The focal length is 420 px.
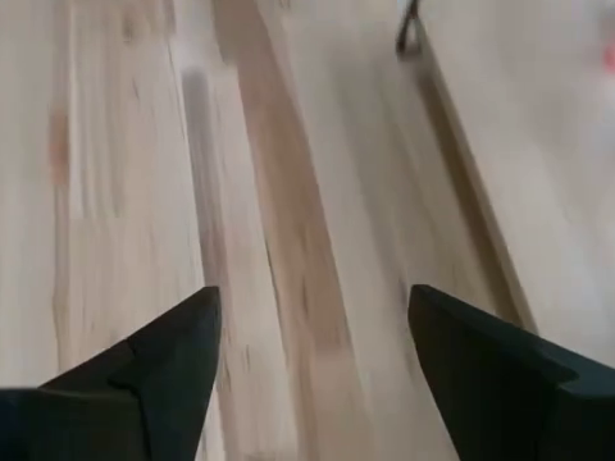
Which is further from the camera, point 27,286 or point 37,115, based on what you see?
point 37,115

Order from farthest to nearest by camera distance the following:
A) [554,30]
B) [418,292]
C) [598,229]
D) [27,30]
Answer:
1. [27,30]
2. [554,30]
3. [598,229]
4. [418,292]

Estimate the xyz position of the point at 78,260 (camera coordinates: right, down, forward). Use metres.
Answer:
(-0.151, 0.020, 0.264)

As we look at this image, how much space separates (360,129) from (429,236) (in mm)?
93

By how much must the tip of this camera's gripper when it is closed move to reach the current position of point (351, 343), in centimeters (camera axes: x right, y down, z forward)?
(2.3, 5.2, 15.1)

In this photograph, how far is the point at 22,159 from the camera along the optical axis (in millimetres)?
285

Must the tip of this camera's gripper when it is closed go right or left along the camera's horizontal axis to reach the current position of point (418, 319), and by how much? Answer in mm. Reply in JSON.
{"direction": "right", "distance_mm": 22}

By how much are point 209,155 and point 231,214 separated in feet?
0.160

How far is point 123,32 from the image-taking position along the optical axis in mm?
327

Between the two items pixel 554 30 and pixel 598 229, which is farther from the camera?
pixel 554 30

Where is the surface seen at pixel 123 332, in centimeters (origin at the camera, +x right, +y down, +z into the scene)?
(-11.5, 6.4, 25.2)

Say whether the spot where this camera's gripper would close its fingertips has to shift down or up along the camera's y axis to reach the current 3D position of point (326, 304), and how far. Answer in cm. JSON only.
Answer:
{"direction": "down", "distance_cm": 2.9}

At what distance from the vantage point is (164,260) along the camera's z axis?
269mm

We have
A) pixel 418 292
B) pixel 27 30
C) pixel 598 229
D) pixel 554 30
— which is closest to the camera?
pixel 418 292

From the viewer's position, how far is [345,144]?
0.307m

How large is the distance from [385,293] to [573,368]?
0.683 ft

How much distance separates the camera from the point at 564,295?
0.234 m

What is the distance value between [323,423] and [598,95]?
0.272m

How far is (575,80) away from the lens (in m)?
0.282

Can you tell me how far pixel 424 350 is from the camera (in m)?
0.098

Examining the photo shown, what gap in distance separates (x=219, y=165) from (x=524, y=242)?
20.0 centimetres

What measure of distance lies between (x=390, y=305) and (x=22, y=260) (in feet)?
0.795

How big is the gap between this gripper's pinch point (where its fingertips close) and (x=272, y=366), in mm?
159

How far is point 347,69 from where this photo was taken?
32.9 centimetres

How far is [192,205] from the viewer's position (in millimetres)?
283

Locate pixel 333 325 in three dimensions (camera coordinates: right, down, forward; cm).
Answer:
(1.6, 6.0, 26.3)

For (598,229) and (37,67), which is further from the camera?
(37,67)
